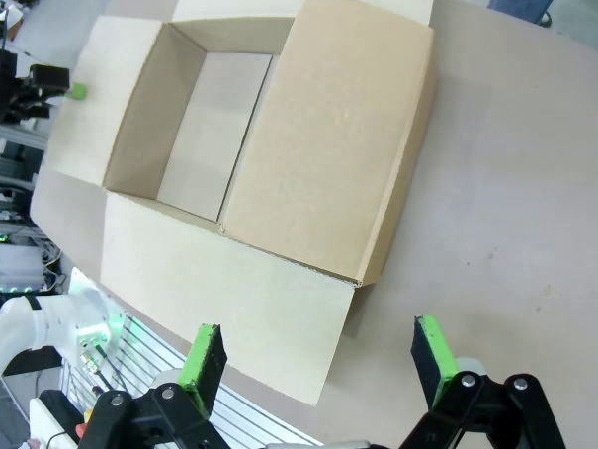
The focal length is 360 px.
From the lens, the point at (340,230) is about 29 centimetres away.
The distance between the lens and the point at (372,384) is 38 centimetres.
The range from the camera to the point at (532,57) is 33 centimetres.
